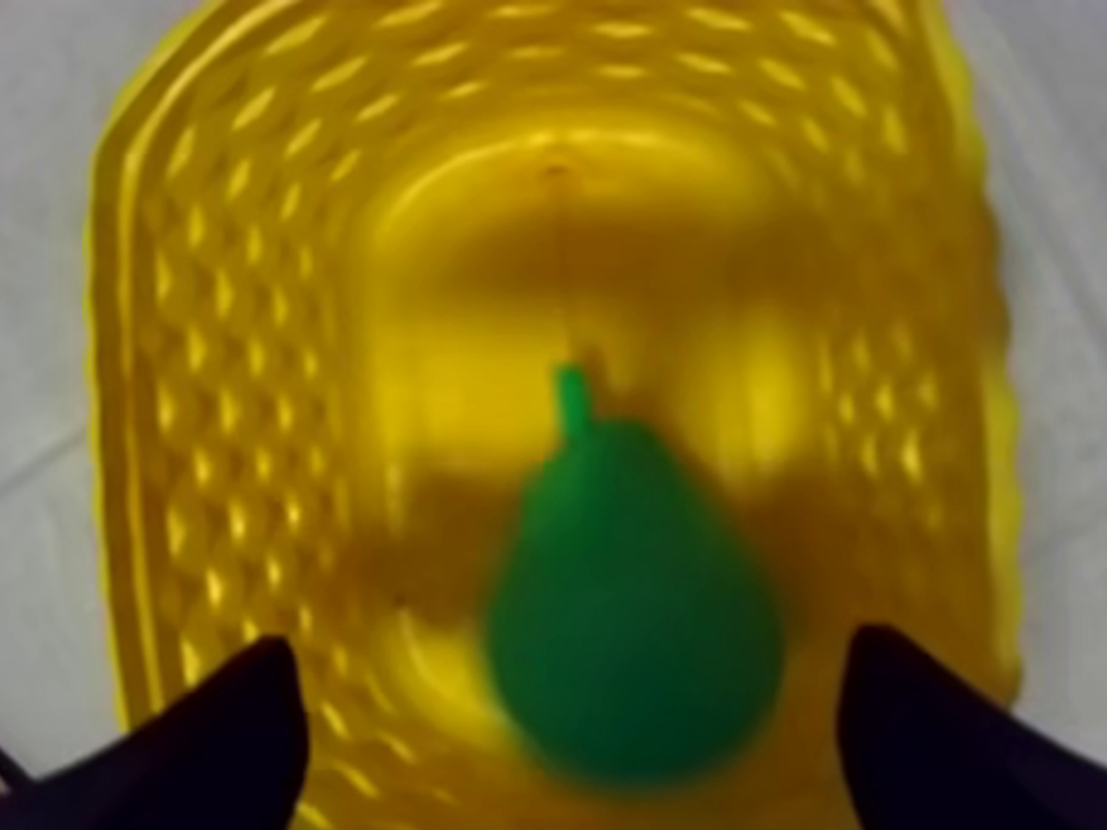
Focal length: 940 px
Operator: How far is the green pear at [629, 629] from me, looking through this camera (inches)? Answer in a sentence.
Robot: Along the camera's viewing axis, the green pear at [629, 629] is 9.9 in out.
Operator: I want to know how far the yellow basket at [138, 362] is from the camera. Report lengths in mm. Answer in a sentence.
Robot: Along the camera's viewing axis, the yellow basket at [138, 362] is 179 mm out.
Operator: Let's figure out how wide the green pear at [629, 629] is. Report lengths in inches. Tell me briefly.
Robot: The green pear at [629, 629] is roughly 3.1 in across.
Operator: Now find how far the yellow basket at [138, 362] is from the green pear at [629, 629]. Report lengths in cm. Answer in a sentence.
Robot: The distance of the green pear at [629, 629] from the yellow basket at [138, 362] is about 14.4 cm.
